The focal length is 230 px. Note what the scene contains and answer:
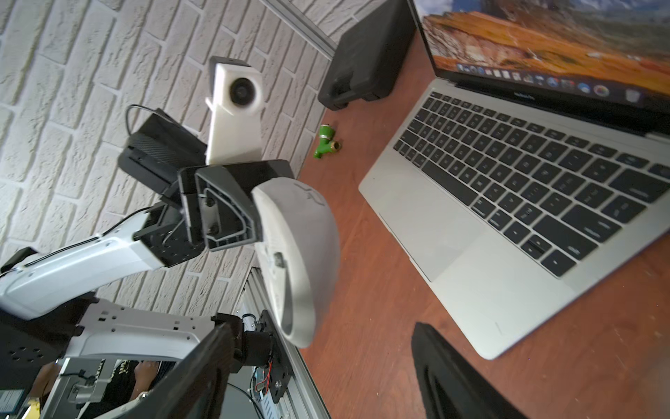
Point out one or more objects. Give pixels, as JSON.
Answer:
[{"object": "mouse", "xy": [304, 225]}]

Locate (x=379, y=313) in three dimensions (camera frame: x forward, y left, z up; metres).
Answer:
(0.330, -0.079, -0.142)

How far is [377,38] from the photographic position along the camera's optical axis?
46.1 centimetres

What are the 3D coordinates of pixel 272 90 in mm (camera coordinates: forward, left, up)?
(721, 158, 329)

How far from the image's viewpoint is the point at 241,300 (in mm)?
768

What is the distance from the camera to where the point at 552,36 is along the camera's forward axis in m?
0.19

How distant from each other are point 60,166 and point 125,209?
0.494ft

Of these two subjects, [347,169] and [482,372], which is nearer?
[482,372]

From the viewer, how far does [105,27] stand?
1.721 ft

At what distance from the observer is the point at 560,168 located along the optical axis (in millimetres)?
211

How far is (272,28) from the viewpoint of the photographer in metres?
0.68

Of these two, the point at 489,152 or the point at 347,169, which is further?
the point at 347,169

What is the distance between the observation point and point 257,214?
151 millimetres

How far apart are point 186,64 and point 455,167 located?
674 millimetres

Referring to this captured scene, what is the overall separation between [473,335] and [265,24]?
0.81 m

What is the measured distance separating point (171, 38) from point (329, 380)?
780 mm

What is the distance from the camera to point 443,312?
0.853ft
